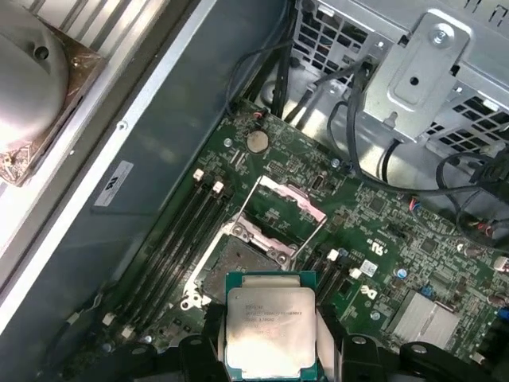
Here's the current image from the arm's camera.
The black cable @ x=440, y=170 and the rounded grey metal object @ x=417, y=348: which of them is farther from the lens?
the black cable
